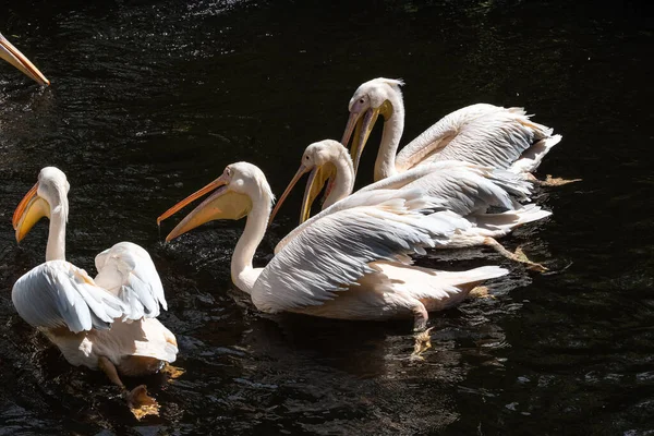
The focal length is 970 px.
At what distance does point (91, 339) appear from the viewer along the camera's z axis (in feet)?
15.4

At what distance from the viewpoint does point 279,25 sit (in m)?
10.8

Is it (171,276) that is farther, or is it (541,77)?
(541,77)

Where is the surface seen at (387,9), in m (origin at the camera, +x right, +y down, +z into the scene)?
(0.71, -2.47, 11.43)

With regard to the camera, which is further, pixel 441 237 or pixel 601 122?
pixel 601 122

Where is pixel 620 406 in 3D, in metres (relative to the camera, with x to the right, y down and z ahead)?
(1.32, 0.84, 4.34)

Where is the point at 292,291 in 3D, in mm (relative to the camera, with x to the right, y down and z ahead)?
(-183, 392, 5156)

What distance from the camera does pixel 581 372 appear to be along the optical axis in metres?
4.62

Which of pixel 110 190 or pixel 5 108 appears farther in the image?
pixel 5 108

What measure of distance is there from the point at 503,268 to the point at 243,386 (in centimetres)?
171

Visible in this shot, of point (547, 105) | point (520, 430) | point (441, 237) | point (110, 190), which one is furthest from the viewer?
point (547, 105)

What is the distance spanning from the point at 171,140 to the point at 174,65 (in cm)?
184

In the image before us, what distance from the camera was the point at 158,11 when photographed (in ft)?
36.4

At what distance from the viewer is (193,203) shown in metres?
6.83

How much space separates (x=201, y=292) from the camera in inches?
221

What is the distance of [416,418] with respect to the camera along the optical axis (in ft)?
14.2

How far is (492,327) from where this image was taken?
5.10m

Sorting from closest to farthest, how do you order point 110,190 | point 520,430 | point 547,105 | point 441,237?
point 520,430 → point 441,237 → point 110,190 → point 547,105

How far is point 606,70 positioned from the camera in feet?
29.6

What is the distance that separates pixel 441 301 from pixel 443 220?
44 centimetres

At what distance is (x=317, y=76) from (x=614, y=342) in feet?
16.6

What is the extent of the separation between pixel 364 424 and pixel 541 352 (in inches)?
41.5

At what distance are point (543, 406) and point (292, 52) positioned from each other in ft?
20.4
